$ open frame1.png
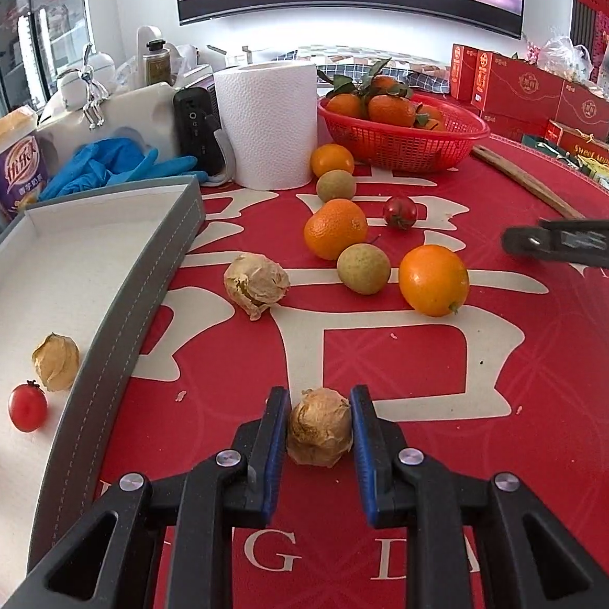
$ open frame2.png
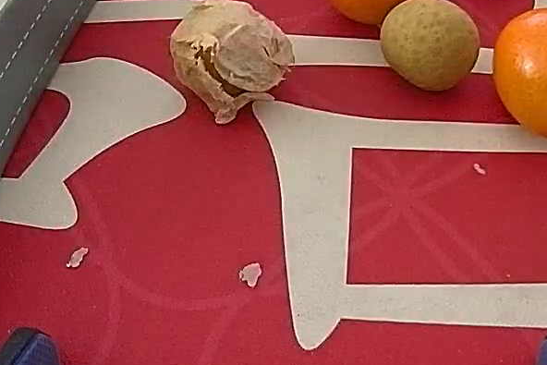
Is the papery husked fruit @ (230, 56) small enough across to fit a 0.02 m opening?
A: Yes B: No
B
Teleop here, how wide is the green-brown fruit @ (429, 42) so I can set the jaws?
0.027 m
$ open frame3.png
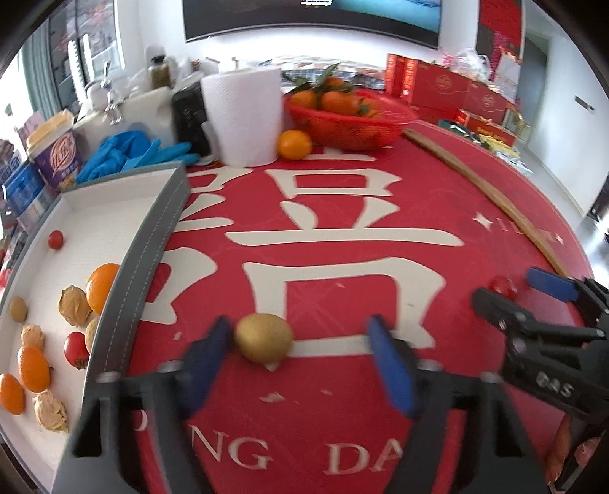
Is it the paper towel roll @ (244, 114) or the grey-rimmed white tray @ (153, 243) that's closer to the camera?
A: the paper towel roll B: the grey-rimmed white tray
B
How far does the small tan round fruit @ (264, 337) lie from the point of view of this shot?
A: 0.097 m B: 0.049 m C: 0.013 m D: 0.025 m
A
